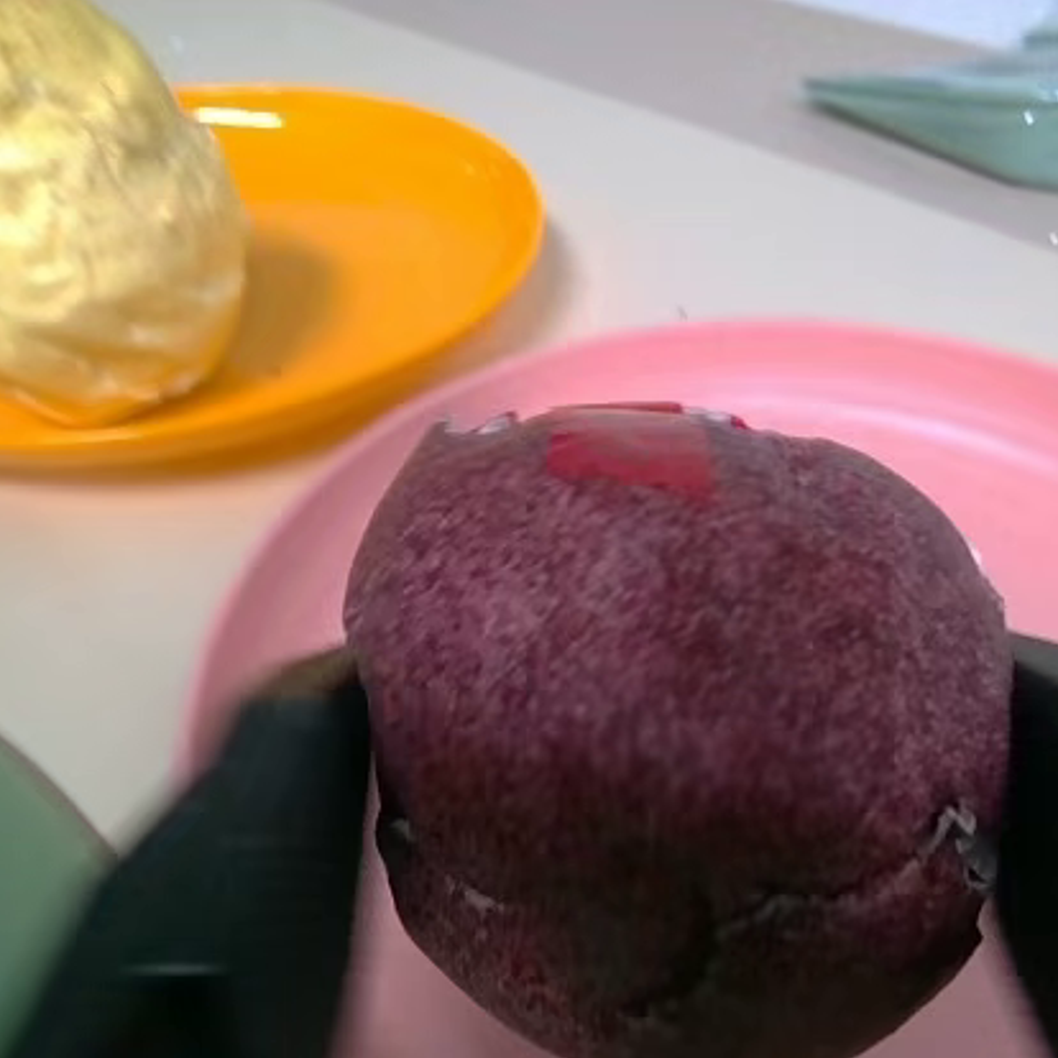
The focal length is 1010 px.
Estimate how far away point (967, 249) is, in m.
0.304
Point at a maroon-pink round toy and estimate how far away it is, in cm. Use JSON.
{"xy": [681, 734], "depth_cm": 7.0}
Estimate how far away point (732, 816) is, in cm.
6.9
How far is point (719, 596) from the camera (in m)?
0.073
